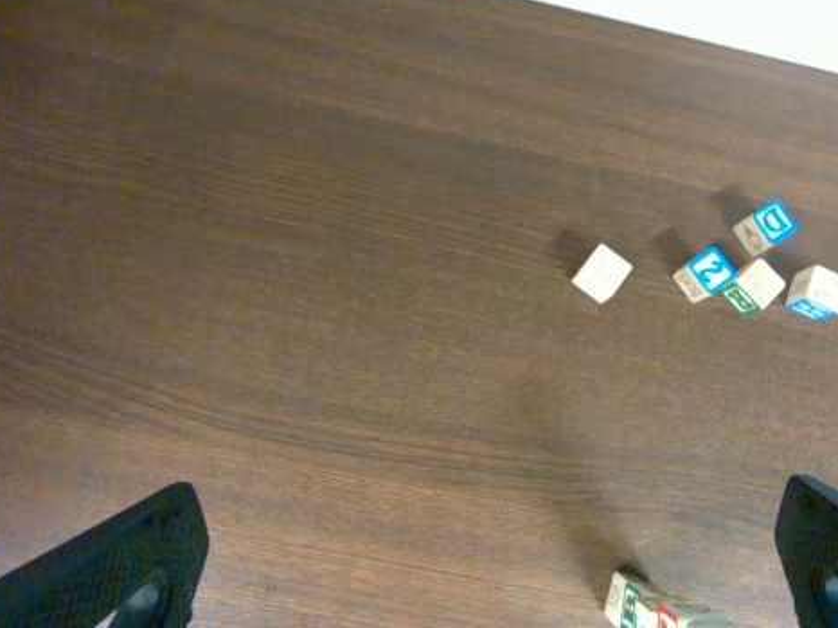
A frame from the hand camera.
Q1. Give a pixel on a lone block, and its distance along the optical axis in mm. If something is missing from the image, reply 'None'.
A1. (603, 272), 444 millimeters

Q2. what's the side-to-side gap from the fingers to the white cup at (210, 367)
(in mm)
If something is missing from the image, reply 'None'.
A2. None

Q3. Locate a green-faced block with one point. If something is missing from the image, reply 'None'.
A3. (750, 287)

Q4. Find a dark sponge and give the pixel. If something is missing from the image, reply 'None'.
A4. None

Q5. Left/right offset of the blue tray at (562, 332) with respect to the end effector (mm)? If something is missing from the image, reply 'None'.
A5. None

